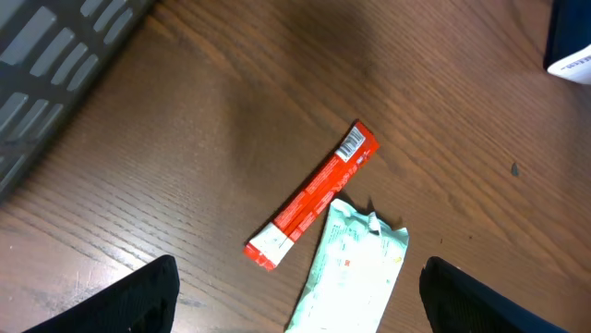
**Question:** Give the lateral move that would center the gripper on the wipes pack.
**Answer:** 5.6 centimetres to the right

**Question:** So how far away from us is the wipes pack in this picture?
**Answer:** approx. 25.6 centimetres

